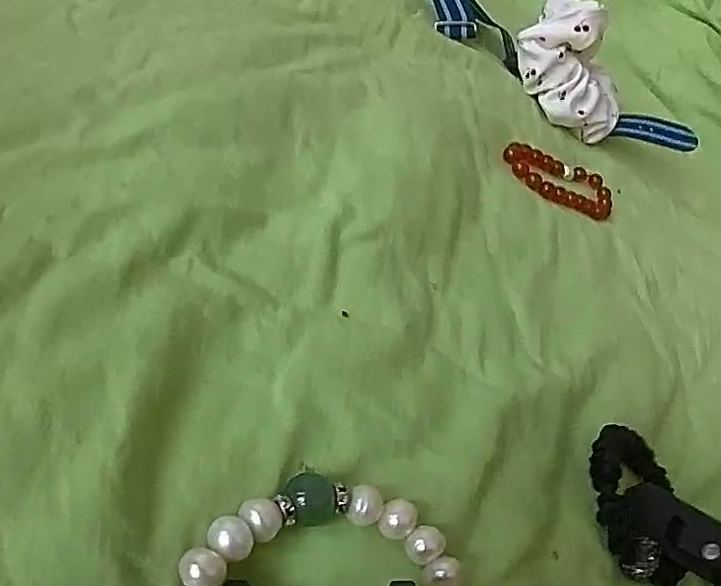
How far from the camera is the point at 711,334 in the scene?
0.281m

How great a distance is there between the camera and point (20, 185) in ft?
0.436

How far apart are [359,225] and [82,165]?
8.1cm

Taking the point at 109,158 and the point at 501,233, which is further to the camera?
the point at 501,233

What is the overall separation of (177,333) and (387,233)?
3.09 inches

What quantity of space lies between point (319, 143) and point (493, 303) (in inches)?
3.00

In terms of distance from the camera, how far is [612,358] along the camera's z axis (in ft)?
0.711

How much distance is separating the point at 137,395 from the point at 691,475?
20.2 cm

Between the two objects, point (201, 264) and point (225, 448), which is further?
point (201, 264)

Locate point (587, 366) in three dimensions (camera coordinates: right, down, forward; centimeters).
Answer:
(8.1, 2.3, 20.5)

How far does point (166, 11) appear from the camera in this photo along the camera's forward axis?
0.661 feet

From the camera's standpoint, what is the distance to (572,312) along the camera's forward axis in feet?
0.720

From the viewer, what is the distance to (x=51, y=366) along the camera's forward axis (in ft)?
0.366

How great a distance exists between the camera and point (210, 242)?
15.1cm

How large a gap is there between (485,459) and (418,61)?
0.189 meters

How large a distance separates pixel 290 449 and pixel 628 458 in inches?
4.62

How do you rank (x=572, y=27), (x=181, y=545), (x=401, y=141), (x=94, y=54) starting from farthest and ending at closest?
(x=572, y=27), (x=401, y=141), (x=94, y=54), (x=181, y=545)

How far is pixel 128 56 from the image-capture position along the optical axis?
17.7 cm

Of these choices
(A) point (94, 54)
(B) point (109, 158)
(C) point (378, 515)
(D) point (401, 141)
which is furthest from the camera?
(D) point (401, 141)

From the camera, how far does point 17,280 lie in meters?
0.118

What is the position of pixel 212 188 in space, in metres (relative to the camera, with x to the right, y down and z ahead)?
(-0.039, -0.030, 0.161)

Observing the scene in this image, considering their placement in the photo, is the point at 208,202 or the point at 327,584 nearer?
the point at 327,584

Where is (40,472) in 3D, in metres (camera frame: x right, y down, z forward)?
(-0.059, 0.031, 0.097)
